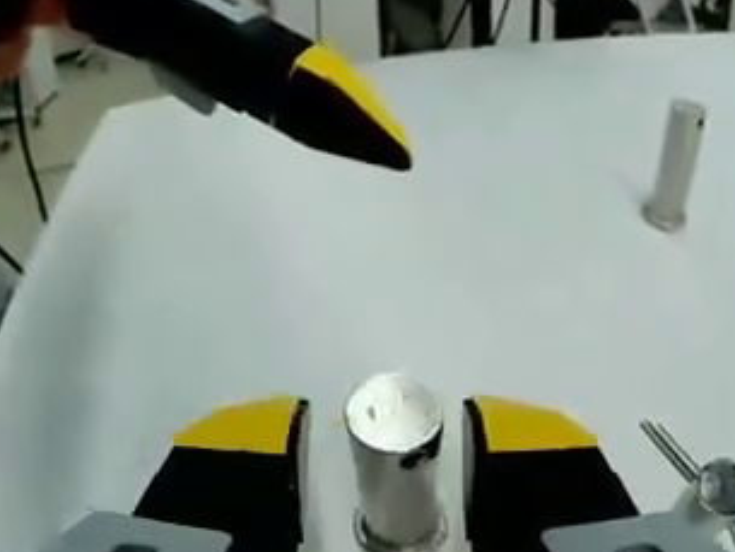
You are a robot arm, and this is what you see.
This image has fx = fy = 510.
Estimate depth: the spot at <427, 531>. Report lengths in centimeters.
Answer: 12.8 centimeters.
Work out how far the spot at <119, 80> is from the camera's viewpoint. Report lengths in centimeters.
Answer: 293.0 centimeters.
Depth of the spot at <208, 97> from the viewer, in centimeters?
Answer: 16.0 centimeters.
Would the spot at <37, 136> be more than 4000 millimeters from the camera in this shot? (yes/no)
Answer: No.
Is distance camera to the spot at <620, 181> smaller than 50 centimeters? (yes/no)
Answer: Yes.
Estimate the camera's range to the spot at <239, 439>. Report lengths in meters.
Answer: 0.093 meters.
